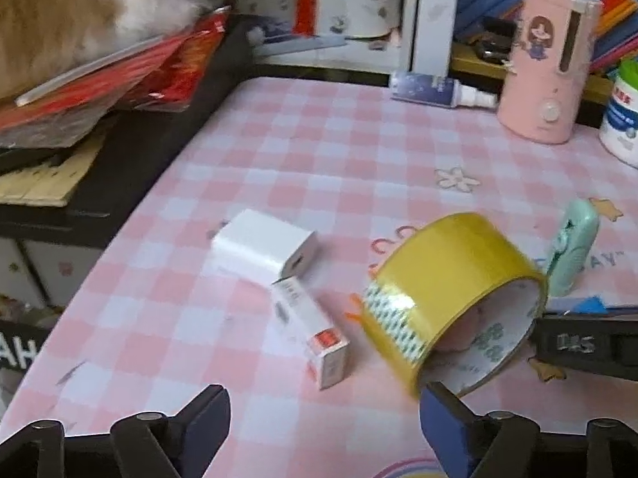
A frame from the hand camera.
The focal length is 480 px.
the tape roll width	77 millimeters.
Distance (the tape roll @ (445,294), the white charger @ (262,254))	129 millimeters.
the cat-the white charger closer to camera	The white charger.
